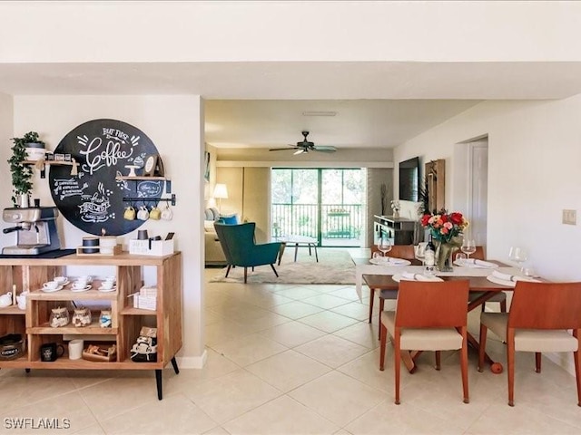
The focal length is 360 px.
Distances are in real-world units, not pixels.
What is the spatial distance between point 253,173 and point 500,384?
6795 millimetres

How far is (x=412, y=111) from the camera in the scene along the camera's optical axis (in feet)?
15.4

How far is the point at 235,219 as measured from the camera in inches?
280

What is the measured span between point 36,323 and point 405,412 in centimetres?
242

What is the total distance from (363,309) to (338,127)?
10.2 feet

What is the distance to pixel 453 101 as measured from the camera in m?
4.06

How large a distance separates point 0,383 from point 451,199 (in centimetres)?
498

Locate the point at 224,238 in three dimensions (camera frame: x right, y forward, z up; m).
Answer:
(-0.96, 5.26, -0.31)

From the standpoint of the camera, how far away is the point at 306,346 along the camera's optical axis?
3.11 m

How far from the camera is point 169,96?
8.57 ft

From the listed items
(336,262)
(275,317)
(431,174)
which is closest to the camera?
(275,317)

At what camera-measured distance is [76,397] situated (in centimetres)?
233

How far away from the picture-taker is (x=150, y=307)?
7.81 feet

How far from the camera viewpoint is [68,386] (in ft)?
8.07

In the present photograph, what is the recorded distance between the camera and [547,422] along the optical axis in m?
2.06

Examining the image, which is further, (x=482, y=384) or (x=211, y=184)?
(x=211, y=184)

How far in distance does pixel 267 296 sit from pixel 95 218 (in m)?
2.49

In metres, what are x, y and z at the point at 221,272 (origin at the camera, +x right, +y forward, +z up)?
(-1.15, 5.97, -0.91)

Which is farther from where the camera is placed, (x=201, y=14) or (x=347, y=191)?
(x=347, y=191)

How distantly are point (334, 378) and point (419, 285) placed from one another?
3.13 feet

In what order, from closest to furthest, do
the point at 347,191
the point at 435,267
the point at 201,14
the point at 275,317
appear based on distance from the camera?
the point at 201,14, the point at 435,267, the point at 275,317, the point at 347,191

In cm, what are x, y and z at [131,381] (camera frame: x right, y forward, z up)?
(-112, 254, -115)
